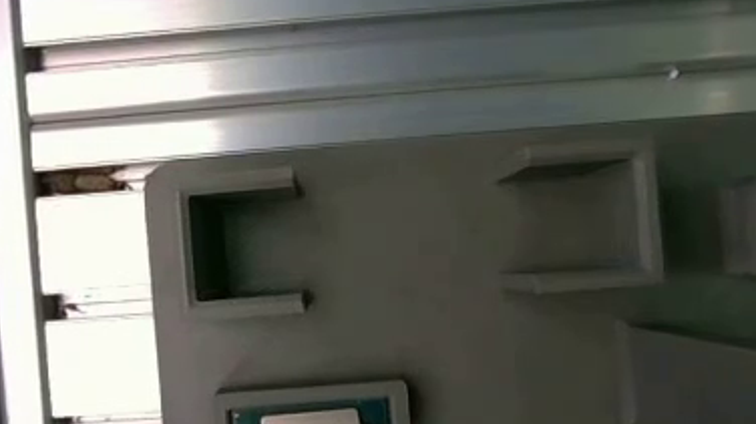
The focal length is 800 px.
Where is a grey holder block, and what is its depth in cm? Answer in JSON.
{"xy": [582, 199], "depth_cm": 24.2}
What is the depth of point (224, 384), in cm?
24.9
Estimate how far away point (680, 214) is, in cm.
24.3
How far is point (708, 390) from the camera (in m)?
0.192
